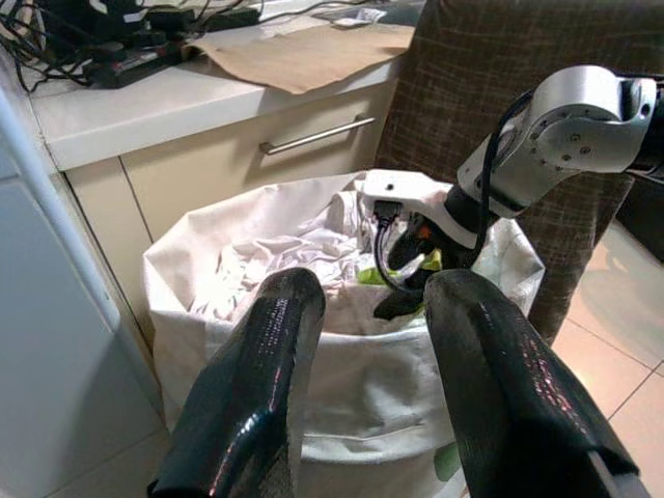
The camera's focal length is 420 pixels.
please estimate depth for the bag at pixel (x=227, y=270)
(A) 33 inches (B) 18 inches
B
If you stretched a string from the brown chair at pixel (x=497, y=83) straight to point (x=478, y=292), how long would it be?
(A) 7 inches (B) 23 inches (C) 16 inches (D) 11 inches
B
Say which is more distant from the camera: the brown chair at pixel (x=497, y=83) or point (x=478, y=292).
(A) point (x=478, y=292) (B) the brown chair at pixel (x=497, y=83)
B
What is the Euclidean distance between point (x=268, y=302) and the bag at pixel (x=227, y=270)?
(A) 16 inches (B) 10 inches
A
